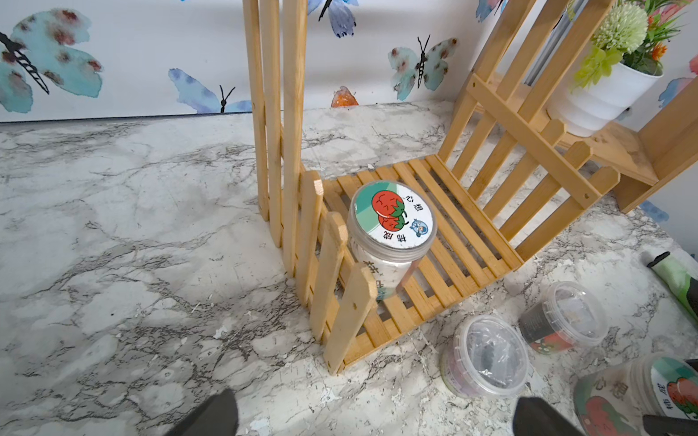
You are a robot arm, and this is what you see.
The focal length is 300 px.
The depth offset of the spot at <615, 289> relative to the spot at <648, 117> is -158 mm.
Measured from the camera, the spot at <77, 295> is 290 mm away.
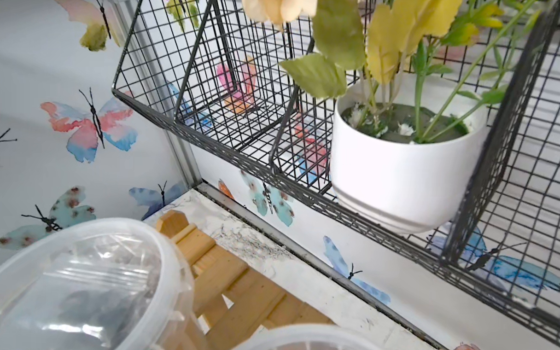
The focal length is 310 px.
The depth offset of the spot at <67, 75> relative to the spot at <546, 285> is 300 mm.
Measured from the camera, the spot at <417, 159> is 155 mm away.
